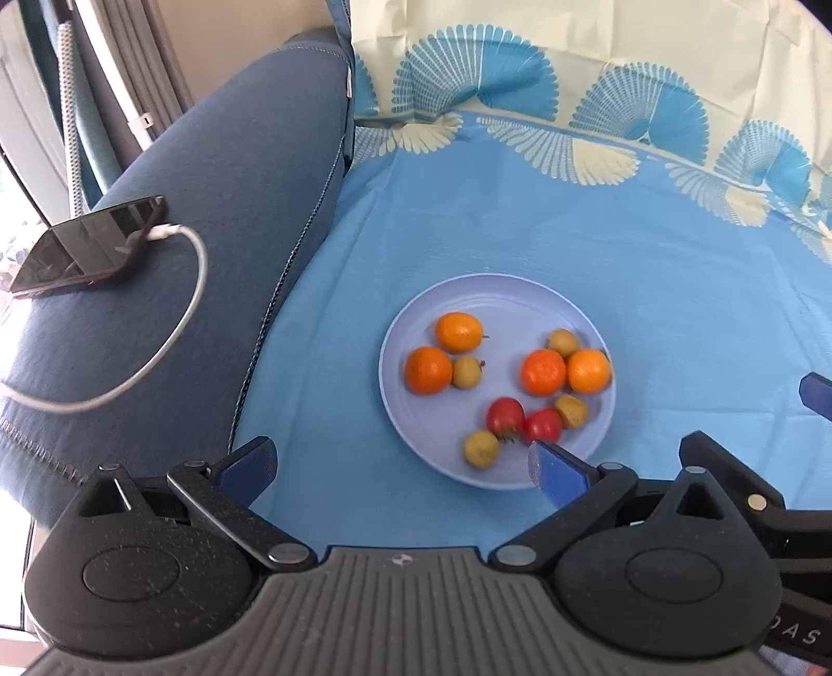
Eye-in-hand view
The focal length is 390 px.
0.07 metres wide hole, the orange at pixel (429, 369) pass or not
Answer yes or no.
Yes.
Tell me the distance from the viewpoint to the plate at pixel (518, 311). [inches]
13.1 inches.
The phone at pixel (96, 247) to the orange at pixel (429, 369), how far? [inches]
10.0 inches.
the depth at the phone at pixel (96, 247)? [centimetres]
18.9 centimetres.
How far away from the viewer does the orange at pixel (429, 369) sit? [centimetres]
28.3 centimetres.
